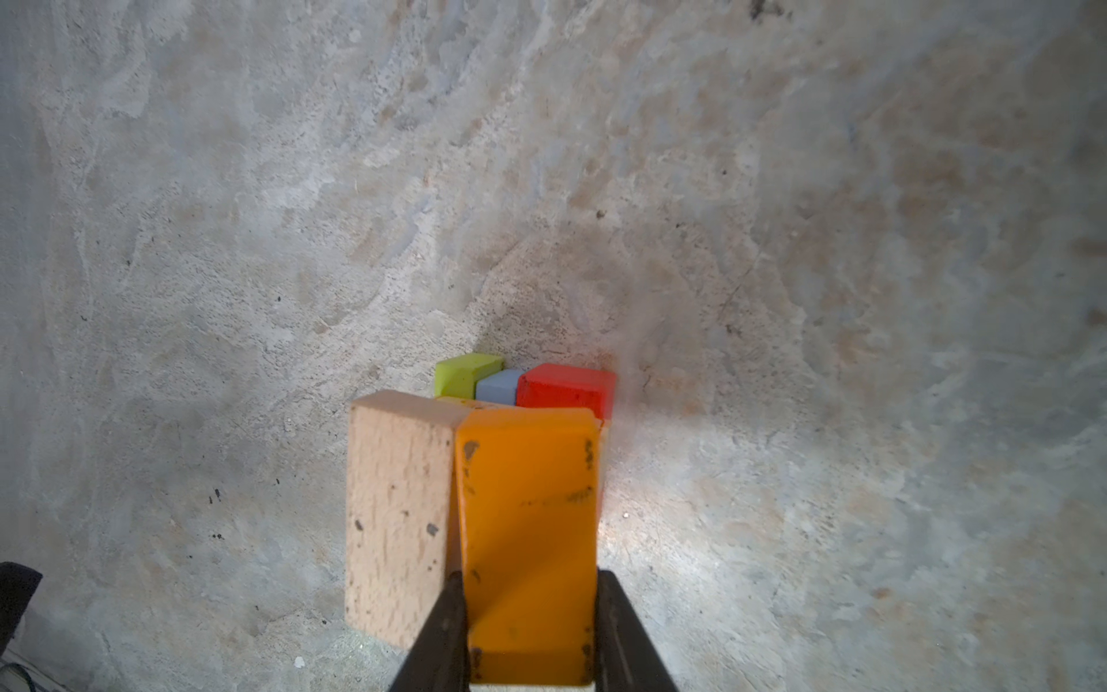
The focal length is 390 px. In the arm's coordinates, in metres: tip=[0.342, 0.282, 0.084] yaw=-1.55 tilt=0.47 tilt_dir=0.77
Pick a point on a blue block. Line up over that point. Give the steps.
Blue block: at (497, 387)
Where the gripper would land: (529, 596)
Gap right in the image ≈ -0.023 m
Gap up in the image ≈ 0.041 m
Image right, in the arm's axes = (cos(yaw), sin(yaw)) = (cos(-1.55), sin(-1.55)) = (0.021, -1.000)
Image up, in the arm's axes = (-sin(yaw), cos(yaw)) = (1.000, 0.021)
Move = gap right × image right + gap up × image up = -0.023 × (0.021, -1.000) + 0.041 × (1.000, 0.021) = (0.041, 0.024) m
New position = tip + move = (0.342, 0.282) + (0.041, 0.024) = (0.383, 0.306) m
Length of the move = √(0.041² + 0.024²) = 0.048 m
Lined up before the move (within 0.02 m)? 0.048 ≥ 0.02, so no
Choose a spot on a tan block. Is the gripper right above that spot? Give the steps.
Tan block: at (398, 515)
Where the gripper would land: (529, 596)
Gap right in the image ≈ -0.030 m
Gap up in the image ≈ 0.019 m
Image right, in the arm's axes = (cos(yaw), sin(yaw)) = (cos(-1.55), sin(-1.55)) = (0.021, -1.000)
Image up, in the arm's axes = (-sin(yaw), cos(yaw)) = (1.000, 0.021)
Move = gap right × image right + gap up × image up = -0.030 × (0.021, -1.000) + 0.019 × (1.000, 0.021) = (0.018, 0.030) m
New position = tip + move = (0.342, 0.282) + (0.018, 0.030) = (0.360, 0.312) m
Length of the move = √(0.018² + 0.030²) = 0.035 m
Lined up (within 0.02 m)? 0.035 ≥ 0.02, so no
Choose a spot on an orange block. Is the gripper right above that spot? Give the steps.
Orange block: at (526, 526)
Where the gripper would land: (529, 596)
Gap right in the image ≈ 0.003 m
Gap up in the image ≈ 0.023 m
Image right, in the arm's axes = (cos(yaw), sin(yaw)) = (cos(-1.55), sin(-1.55)) = (0.021, -1.000)
Image up, in the arm's axes = (-sin(yaw), cos(yaw)) = (1.000, 0.021)
Move = gap right × image right + gap up × image up = 0.003 × (0.021, -1.000) + 0.023 × (1.000, 0.021) = (0.023, -0.003) m
New position = tip + move = (0.342, 0.282) + (0.023, -0.003) = (0.365, 0.279) m
Length of the move = √(0.023² + (-0.003)²) = 0.023 m
Lined up (within 0.02 m)? 0.023 ≥ 0.02, so no
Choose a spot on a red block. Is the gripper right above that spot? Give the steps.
Red block: at (565, 390)
Where the gripper would land: (529, 596)
Gap right in the image ≈ 0.000 m
Gap up in the image ≈ 0.042 m
Image right, in the arm's axes = (cos(yaw), sin(yaw)) = (cos(-1.55), sin(-1.55)) = (0.021, -1.000)
Image up, in the arm's axes = (-sin(yaw), cos(yaw)) = (1.000, 0.021)
Move = gap right × image right + gap up × image up = 0.000 × (0.021, -1.000) + 0.042 × (1.000, 0.021) = (0.042, 0.001) m
New position = tip + move = (0.342, 0.282) + (0.042, 0.001) = (0.384, 0.283) m
Length of the move = √(0.042² + 0.001²) = 0.042 m
Lined up (within 0.02 m)? 0.042 ≥ 0.02, so no
